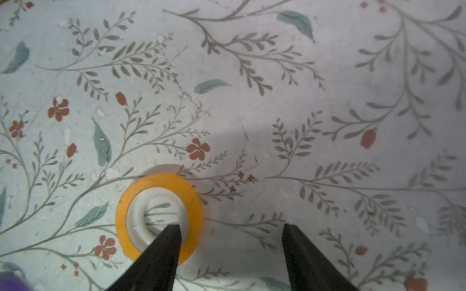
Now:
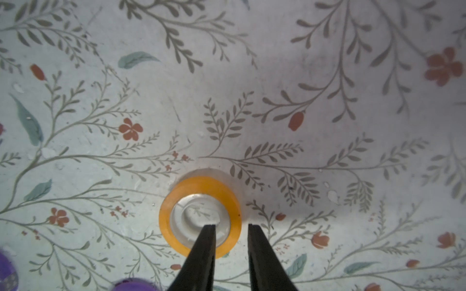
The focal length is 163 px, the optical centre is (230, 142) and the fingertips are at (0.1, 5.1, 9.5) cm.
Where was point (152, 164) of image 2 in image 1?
[215, 185]
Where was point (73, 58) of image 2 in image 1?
[155, 86]
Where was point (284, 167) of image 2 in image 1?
[360, 189]
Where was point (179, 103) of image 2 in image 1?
[248, 123]
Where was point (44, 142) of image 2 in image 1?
[110, 163]
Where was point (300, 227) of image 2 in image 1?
[387, 265]
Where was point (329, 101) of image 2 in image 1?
[401, 118]
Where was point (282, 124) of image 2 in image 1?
[353, 142]
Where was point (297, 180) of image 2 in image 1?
[377, 203]
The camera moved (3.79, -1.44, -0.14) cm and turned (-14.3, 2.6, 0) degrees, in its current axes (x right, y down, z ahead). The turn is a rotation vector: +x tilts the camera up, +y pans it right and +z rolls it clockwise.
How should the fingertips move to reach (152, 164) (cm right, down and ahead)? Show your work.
Same point in image 1: (215, 185)
Lens distortion: small
With the camera's turn undone = (215, 185) rotated by (14.3, -2.6, 0) degrees = (208, 143)
Disparity in x = 208 - 152 = 56 px
Pixels from centre = 208 - 230 = -22 px
Depth = (focal length * move right - pixels from centre * move ahead) / disparity = (163 * 3.79 - (-22) * (-0.14)) / 56 = (617.77 - 3.08) / 56 = 614.69 / 56 = 11.0 cm
Right of the camera = (x - centre x) * depth / focal length = (152 - 230) * 11.0 / 163 = -5.3 cm
Down from the camera = (y - centre y) * depth / focal length = (164 - 142) * 11.0 / 163 = 1.5 cm
Offset = (right, down, depth) - fingertips = (-5.3, 1.5, 11.0) - (0.1, 5.1, 9.5) = (-5.4, -3.6, 1.5) cm
Would the fingertips close on that exact spot? no
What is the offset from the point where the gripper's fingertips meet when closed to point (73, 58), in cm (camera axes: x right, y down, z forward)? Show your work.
Same point in image 1: (155, 86)
Lens distortion: small
With the camera's turn undone = (155, 86) rotated by (14.3, -2.6, 0) degrees = (135, 33)
Disparity in x = 135 - 73 = 62 px
Pixels from centre = 135 - 230 = -95 px
Depth = (focal length * move right - pixels from centre * move ahead) / disparity = (163 * 3.79 - (-95) * (-0.14)) / 62 = (617.77 - 13.3) / 62 = 604.47 / 62 = 9.7 cm
Right of the camera ≈ -9.3 cm
Down from the camera ≈ -4.7 cm
Offset = (right, down, depth) - fingertips = (-9.3, -4.7, 9.7) - (0.1, 5.1, 9.5) = (-9.4, -9.8, 0.2) cm
Would the fingertips close on that exact spot? no
